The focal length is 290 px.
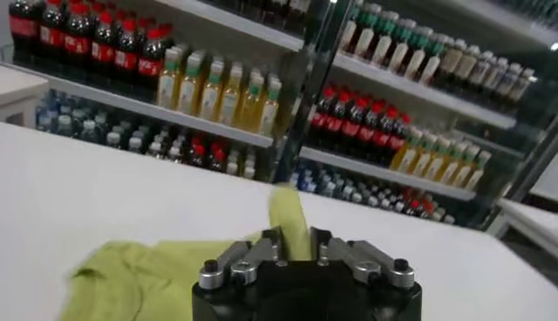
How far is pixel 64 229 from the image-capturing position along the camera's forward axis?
0.319 meters

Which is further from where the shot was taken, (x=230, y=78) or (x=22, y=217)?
(x=230, y=78)

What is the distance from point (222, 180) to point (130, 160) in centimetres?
15.8

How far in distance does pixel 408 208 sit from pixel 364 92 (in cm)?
57.3

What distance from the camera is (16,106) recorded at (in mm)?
636

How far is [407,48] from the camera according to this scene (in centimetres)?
105.5

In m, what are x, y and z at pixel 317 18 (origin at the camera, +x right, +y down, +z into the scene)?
(0.121, -0.457, 0.896)

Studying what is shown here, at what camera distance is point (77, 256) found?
297 millimetres

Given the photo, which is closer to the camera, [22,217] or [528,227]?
[22,217]

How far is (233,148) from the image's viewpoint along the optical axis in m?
1.247

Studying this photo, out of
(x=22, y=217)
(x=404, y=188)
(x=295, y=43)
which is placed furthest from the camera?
(x=404, y=188)

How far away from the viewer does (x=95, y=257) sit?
29.6 centimetres

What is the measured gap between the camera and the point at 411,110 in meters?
1.449

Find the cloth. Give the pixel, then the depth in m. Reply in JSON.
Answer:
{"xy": [131, 276], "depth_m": 0.293}

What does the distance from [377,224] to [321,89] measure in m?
0.497

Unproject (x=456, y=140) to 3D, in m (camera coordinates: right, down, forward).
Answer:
(0.800, -0.109, 1.288)

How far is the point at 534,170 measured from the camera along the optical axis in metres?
2.165

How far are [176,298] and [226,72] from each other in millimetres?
882
